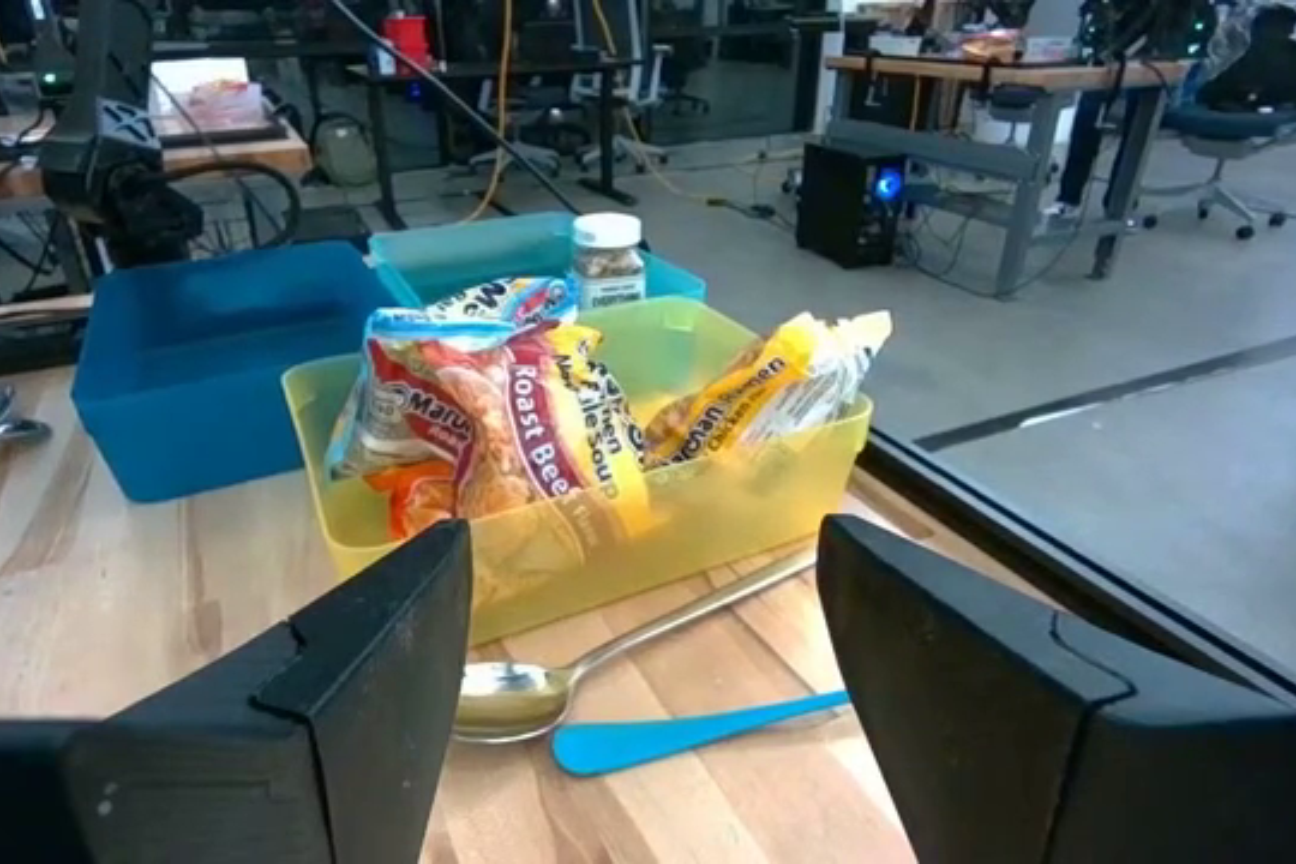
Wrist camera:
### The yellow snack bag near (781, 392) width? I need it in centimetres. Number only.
4.2

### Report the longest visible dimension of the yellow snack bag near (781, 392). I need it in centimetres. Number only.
11.1

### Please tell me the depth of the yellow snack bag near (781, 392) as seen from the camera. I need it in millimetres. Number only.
331

